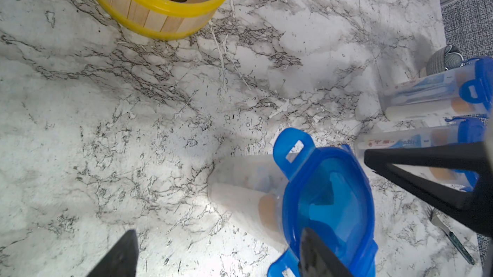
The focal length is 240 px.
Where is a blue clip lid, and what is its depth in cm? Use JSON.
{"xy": [487, 79], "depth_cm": 33.8}
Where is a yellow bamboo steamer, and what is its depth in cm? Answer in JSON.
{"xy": [161, 8], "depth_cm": 21.8}
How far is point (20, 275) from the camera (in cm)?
19.0
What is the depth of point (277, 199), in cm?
15.3
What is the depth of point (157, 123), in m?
0.257
